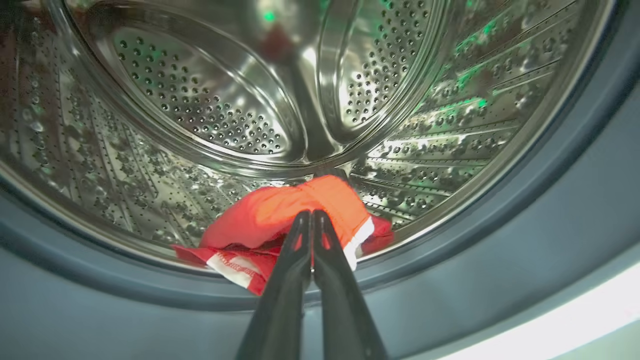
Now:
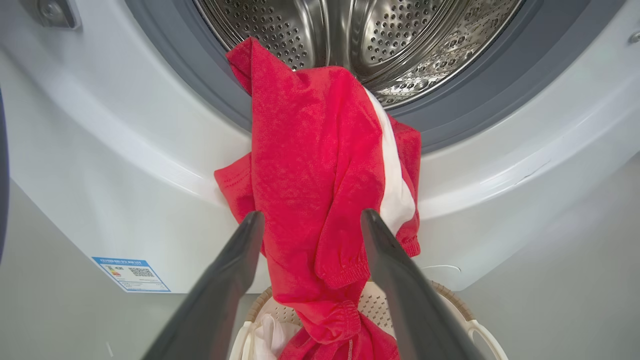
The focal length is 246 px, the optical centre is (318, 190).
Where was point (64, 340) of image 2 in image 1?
out of view
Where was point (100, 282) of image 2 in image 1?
out of view
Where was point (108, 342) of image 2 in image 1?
out of view
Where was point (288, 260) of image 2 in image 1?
out of view
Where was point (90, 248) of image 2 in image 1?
out of view
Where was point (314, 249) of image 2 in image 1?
out of view
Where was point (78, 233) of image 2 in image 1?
out of view
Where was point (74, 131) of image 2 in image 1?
out of view
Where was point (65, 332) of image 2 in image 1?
out of view
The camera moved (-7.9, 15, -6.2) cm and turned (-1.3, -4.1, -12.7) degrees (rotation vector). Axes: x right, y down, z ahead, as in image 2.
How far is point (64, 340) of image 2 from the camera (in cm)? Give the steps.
Match in image 1: out of view, so can't triangulate
Depth by eye: about 35.4 cm
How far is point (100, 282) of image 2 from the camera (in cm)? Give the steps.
Match in image 1: out of view, so can't triangulate
Depth by eye: about 42.0 cm
